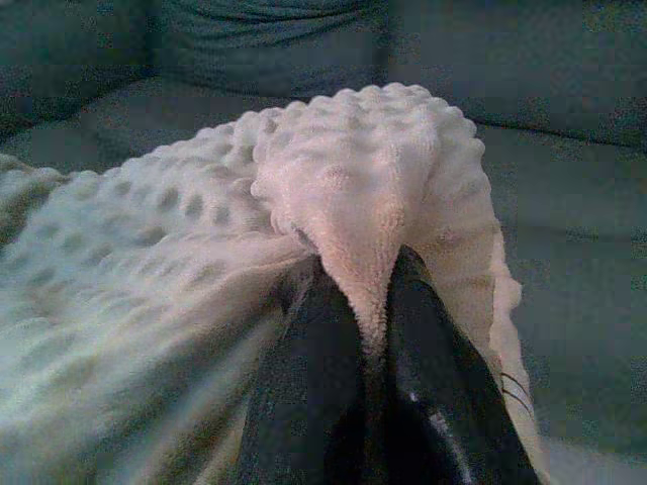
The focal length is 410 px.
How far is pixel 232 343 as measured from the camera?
0.084 meters

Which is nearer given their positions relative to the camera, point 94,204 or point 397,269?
point 397,269

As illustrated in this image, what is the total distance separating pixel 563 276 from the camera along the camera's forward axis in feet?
1.536

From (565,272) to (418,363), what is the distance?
0.496 meters

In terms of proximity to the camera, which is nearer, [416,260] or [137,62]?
[416,260]

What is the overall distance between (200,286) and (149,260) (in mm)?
34

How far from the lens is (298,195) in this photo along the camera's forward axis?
0.327ft

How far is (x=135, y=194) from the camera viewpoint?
0.480ft

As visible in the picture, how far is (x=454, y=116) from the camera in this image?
156mm

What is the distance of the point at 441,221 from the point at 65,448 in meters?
0.100

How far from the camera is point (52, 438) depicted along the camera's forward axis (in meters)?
0.064

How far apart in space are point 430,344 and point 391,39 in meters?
0.859

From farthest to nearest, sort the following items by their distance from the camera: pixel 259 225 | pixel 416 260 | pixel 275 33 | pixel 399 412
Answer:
pixel 275 33 > pixel 259 225 > pixel 416 260 > pixel 399 412

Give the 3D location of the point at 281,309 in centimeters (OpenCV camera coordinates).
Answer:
(-0.9, 1.6, 9.1)

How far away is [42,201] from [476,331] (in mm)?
158

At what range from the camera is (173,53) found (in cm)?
85.7

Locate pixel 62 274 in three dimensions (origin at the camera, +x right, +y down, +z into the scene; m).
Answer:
(-0.082, 0.011, 0.127)

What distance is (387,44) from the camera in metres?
0.808

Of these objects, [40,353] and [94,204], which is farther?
[94,204]

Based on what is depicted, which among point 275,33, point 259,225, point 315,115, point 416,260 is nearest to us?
point 416,260

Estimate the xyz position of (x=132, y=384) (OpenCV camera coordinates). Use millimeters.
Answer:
(-34, 26, 72)

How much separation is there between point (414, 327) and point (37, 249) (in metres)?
0.131

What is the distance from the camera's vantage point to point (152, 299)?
0.095 meters
